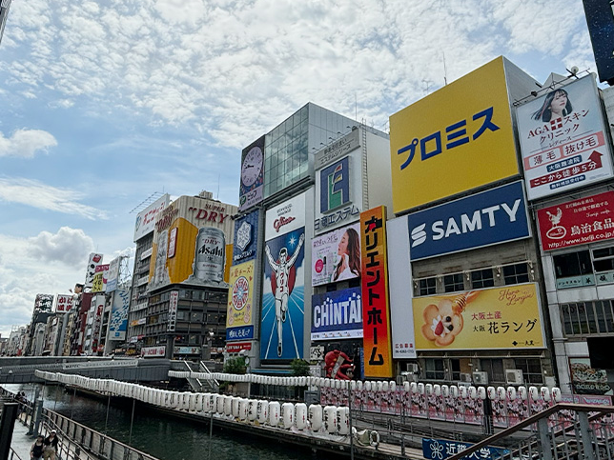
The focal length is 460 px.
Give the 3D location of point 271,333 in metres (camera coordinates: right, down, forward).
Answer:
(-3.89, 11.51, 50.92)

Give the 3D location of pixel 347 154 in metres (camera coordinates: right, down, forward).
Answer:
(4.21, -7.70, 46.61)

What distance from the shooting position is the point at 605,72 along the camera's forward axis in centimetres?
2871

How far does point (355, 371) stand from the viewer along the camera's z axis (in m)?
39.5

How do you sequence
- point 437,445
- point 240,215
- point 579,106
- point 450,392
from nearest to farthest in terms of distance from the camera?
point 437,445 < point 450,392 < point 579,106 < point 240,215

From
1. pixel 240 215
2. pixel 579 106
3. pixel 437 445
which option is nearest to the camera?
pixel 437 445

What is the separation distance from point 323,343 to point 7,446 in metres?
34.5

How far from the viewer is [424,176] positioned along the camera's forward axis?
123 ft

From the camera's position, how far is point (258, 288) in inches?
2216

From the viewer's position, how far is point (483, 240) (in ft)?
104

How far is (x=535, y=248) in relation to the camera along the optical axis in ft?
97.0

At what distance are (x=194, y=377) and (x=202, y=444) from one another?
19.5 m

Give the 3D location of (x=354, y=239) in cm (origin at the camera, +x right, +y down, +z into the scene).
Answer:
(444, 88, 4241)

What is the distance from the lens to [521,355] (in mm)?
28403

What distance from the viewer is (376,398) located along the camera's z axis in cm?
2788

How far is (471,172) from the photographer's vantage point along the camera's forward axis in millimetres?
34200

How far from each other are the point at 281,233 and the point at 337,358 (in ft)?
58.4

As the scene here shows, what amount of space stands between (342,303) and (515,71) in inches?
942

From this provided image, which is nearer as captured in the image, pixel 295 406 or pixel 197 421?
pixel 295 406

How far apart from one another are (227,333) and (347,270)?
2304cm

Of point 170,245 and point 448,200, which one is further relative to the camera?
point 170,245

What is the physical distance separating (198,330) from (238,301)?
23.4 meters

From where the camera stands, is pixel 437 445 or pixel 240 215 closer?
pixel 437 445
